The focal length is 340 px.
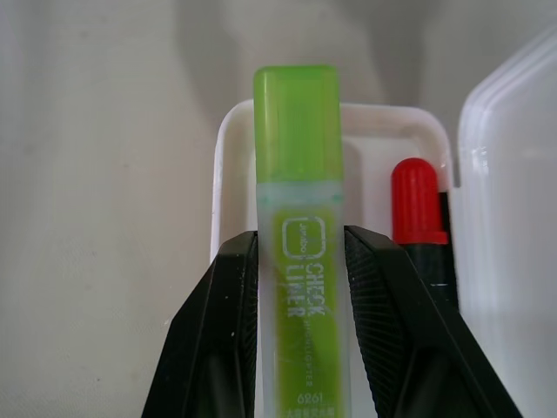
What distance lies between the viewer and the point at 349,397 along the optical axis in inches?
3.61

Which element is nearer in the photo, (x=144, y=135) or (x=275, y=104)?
(x=275, y=104)

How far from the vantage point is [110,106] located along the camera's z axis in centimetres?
15.8

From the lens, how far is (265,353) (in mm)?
92

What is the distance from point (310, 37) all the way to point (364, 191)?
0.09 meters

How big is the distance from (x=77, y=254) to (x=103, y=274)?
1.4 centimetres

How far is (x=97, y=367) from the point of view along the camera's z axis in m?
0.14

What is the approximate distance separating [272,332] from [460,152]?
12.0cm

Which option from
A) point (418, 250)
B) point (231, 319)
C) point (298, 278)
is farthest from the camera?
point (418, 250)

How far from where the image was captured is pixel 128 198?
0.15m

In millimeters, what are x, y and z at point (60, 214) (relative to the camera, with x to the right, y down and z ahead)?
(-92, 2, 146)

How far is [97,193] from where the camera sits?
0.15 meters

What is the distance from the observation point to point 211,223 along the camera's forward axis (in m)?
0.15

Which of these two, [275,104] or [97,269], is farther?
[97,269]

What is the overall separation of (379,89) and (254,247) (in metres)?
0.12

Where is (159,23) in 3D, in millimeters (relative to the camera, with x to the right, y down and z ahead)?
(-57, -92, 169)

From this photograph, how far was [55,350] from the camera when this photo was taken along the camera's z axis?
13.6 centimetres

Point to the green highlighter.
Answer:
(299, 253)
